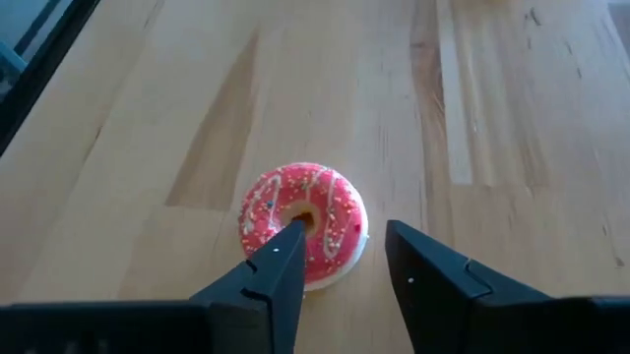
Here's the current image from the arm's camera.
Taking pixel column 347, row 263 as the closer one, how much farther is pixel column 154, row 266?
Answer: Around 2.0 centimeters
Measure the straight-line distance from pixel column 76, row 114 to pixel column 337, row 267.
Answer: Around 16.8 centimeters
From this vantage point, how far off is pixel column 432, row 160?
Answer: Around 13.7 centimeters
